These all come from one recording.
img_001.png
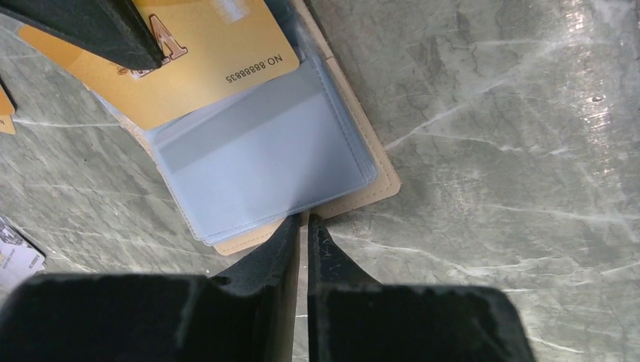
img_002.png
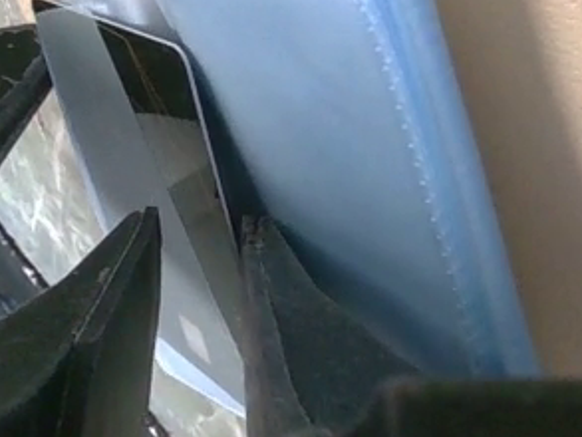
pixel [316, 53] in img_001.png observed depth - 11.6 cm
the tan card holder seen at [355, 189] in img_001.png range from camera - 13.3 cm
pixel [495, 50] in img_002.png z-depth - 8.4 cm
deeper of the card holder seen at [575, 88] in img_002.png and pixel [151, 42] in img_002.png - pixel [151, 42] in img_002.png
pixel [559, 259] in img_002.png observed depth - 9.2 cm
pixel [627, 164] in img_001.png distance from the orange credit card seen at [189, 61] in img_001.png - 15.4 cm
